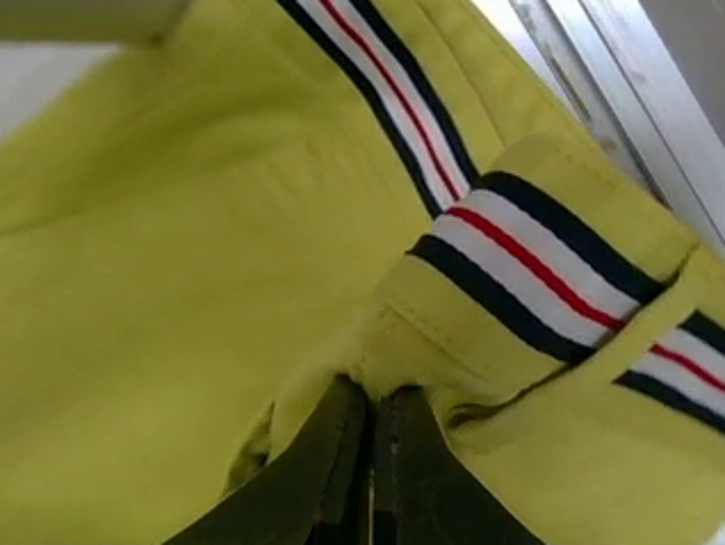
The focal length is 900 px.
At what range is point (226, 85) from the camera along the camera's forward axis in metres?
0.28

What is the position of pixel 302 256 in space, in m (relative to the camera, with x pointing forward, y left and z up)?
(0.298, 0.019, 0.005)

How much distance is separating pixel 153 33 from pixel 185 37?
1.6cm

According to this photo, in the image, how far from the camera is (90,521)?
33.7 centimetres

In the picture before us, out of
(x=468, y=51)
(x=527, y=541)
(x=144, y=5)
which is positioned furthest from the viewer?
(x=468, y=51)

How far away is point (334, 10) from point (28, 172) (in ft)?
0.38

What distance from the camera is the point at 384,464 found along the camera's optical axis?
103mm

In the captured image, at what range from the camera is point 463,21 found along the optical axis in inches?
10.80

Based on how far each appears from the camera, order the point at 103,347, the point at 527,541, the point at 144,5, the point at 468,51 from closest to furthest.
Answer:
1. the point at 527,541
2. the point at 144,5
3. the point at 468,51
4. the point at 103,347

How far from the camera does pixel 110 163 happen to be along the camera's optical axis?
29.5 centimetres

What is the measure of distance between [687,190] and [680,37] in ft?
0.16

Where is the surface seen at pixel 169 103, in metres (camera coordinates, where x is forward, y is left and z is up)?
(0.280, 0.059, 0.052)

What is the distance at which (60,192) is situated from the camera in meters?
0.30

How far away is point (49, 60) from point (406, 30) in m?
0.12

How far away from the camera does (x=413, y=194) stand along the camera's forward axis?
28.9 cm

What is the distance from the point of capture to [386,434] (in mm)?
113

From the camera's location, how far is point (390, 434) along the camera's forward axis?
11.3 centimetres

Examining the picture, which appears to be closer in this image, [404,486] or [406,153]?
[404,486]

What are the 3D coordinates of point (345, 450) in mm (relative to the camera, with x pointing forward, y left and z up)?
(107, 2, -21)

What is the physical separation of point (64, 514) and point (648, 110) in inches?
9.91

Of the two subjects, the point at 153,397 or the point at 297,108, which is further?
the point at 153,397

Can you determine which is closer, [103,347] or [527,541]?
[527,541]

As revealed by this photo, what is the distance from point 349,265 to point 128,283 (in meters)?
0.08
